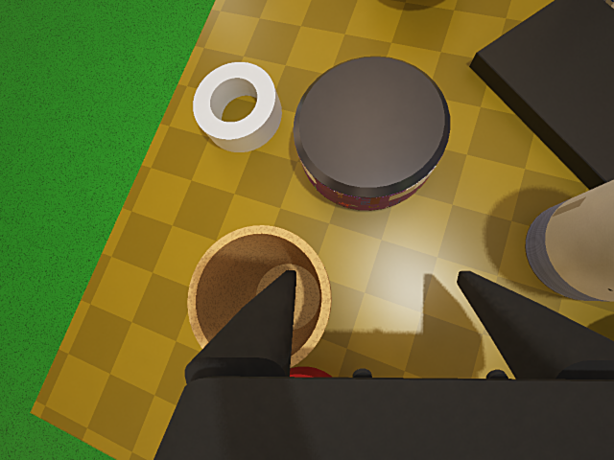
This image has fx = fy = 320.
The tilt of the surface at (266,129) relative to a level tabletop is 90 degrees.
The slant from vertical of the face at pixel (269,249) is 7 degrees.
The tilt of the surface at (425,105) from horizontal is 0 degrees.
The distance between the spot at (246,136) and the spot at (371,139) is 7.9 centimeters.
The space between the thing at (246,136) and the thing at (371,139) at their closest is 1.9 centimeters.
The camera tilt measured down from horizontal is 76 degrees.
